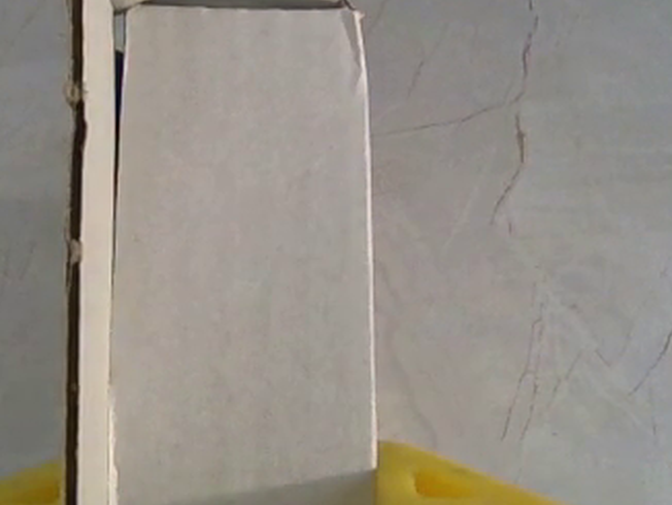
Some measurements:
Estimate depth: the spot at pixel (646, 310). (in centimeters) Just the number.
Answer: 21.0
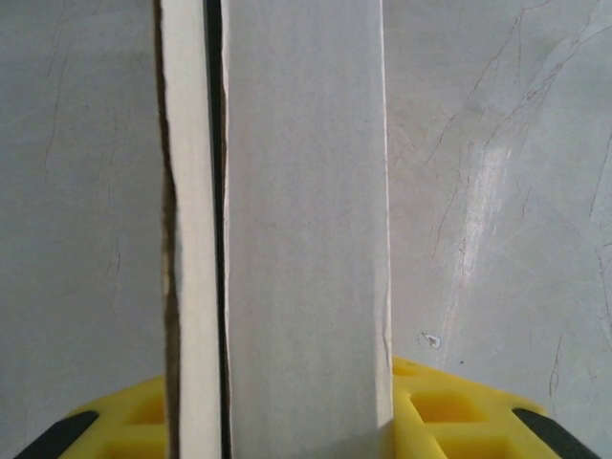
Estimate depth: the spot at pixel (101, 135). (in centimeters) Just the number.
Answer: 19.0
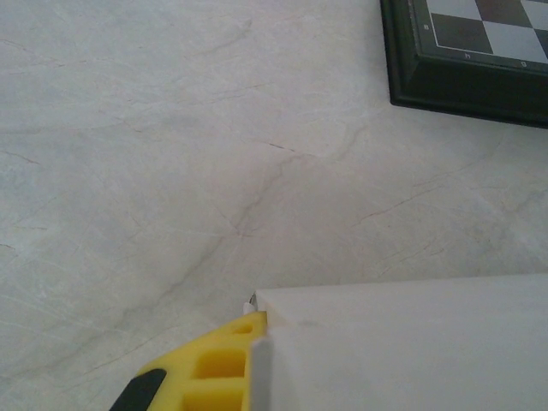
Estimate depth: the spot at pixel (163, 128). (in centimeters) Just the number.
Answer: 22.3
